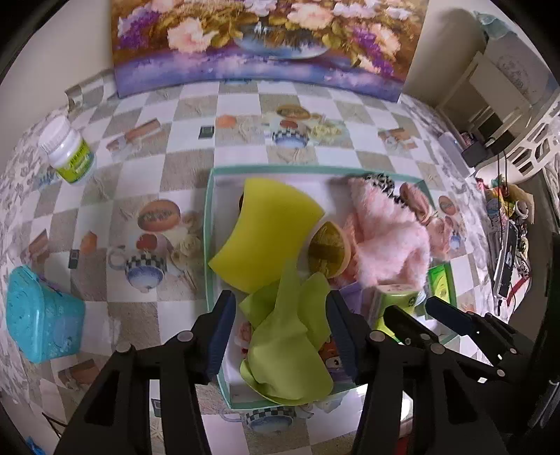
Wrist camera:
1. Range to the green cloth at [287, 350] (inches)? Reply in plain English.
That's 6.0 in.
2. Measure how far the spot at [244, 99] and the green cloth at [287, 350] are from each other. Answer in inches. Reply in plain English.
Best guess: 13.6 in.
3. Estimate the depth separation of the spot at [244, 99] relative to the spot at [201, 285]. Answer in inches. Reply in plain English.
That's about 3.5 in.
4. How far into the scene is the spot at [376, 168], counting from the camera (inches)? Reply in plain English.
11.2 in or so.
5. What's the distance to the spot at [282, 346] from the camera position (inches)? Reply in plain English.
6.0 in from the camera.
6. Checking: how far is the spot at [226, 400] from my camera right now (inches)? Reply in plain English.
It's about 5.5 in away.
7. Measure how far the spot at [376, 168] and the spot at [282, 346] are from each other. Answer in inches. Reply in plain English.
Straight line: 10.7 in.
